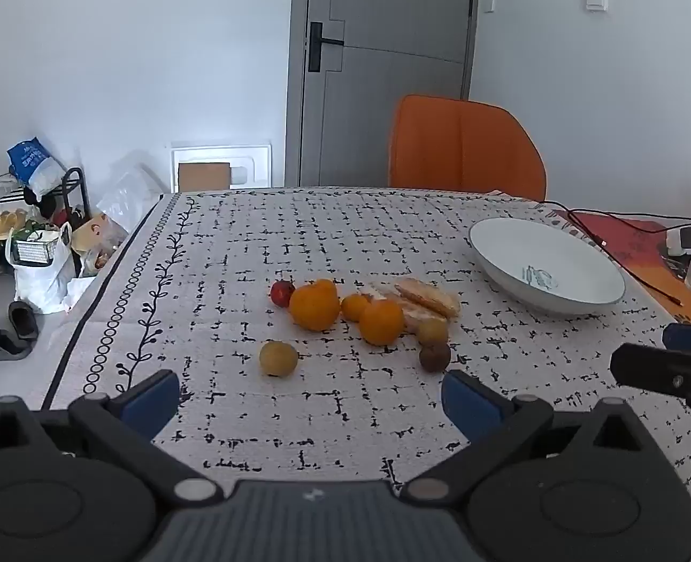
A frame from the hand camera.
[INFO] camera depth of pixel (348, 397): 272 mm
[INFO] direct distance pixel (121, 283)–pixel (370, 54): 1640 mm
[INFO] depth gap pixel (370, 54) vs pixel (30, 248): 328 mm
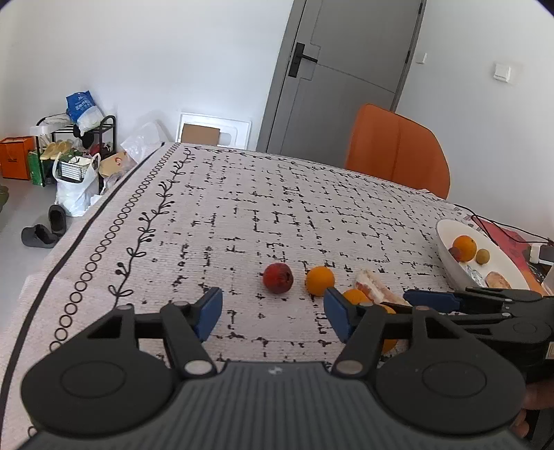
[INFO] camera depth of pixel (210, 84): 1373 mm
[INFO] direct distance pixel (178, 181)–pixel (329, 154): 1546 mm
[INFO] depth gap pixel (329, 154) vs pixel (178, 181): 1386 mm
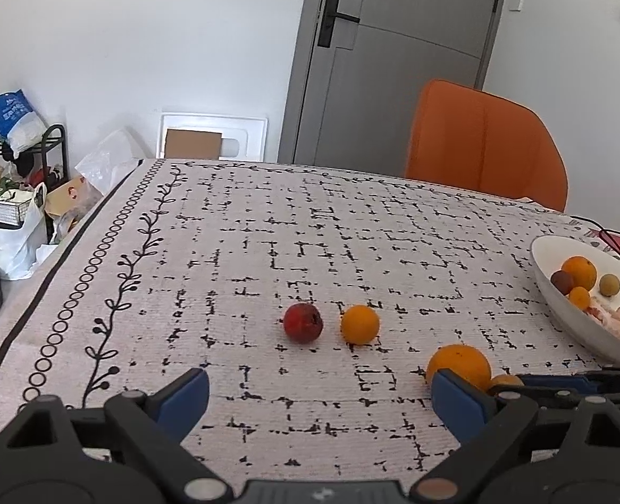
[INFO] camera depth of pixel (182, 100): 1542 mm
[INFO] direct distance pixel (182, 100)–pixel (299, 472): 1661 mm
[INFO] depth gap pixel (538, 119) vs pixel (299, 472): 686 mm
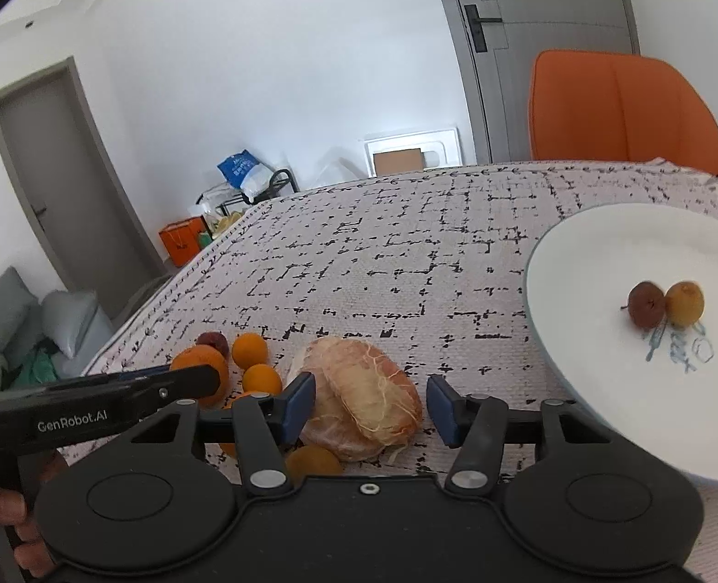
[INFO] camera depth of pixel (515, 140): 1345 mm
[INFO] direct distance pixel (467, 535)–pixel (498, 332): 155 mm
